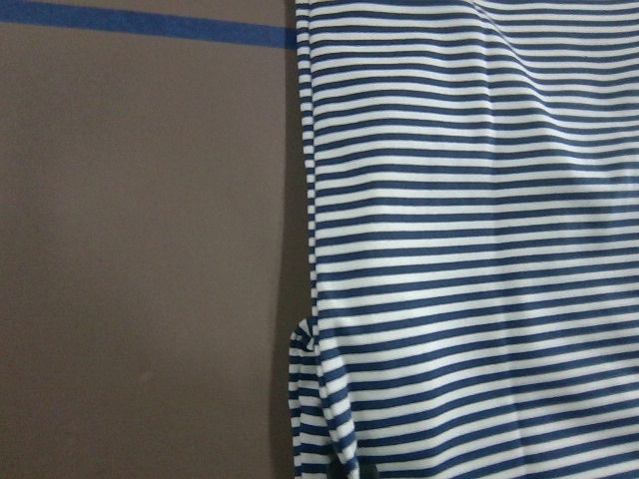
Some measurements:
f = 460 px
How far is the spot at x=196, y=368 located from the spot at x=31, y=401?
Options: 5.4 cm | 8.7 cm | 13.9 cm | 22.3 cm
5.4 cm
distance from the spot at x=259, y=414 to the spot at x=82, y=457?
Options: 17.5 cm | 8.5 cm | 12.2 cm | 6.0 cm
6.0 cm
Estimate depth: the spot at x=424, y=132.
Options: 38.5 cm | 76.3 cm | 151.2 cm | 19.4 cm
19.4 cm
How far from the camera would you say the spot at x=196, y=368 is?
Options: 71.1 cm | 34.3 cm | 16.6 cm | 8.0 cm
16.6 cm
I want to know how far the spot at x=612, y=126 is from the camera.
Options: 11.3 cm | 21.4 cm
21.4 cm
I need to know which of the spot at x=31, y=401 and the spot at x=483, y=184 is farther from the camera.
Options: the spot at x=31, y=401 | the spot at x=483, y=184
the spot at x=483, y=184
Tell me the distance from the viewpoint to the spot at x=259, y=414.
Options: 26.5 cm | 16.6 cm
16.6 cm
